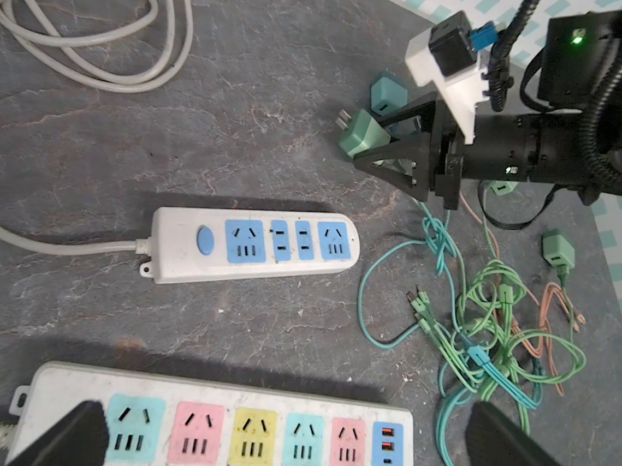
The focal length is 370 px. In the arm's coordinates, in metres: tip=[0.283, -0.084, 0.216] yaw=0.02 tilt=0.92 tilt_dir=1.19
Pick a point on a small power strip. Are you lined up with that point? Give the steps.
Small power strip: at (206, 244)
Spot straight below the gripper: (156, 387)
Gap right in the image ≈ 0.026 m
Gap up in the image ≈ 0.095 m
Image right, in the arm's axes = (cos(yaw), sin(yaw)) = (cos(0.02), sin(0.02)) = (1.000, 0.020)
Image up, in the arm's axes = (-sin(yaw), cos(yaw)) = (-0.020, 1.000)
Move = gap right × image right + gap up × image up = 0.026 × (1.000, 0.020) + 0.095 × (-0.020, 1.000) = (0.024, 0.096) m
Goal = tip + move = (0.283, -0.084) + (0.024, 0.096) = (0.307, 0.012) m
Distance to move = √(0.024² + 0.096²) = 0.099 m
Lined up (within 0.02 m)? 0.099 ≥ 0.02, so no
